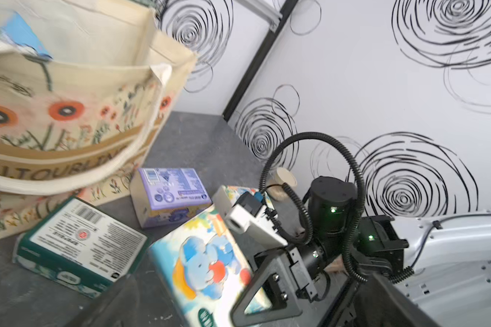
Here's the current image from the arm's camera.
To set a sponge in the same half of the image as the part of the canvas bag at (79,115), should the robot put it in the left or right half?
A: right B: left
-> B
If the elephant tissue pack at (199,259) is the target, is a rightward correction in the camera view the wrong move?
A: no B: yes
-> B
